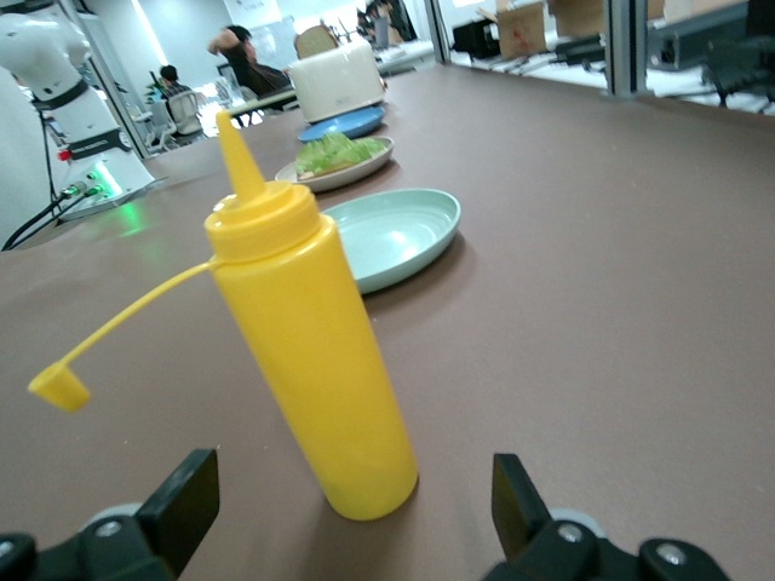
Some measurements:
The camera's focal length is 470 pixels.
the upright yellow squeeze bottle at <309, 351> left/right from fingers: left by 1.7 centimetres
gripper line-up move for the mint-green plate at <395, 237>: right by 1.9 centimetres, up by 7.8 centimetres
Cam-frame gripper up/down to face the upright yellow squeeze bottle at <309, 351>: up
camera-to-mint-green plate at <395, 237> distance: 46.4 centimetres
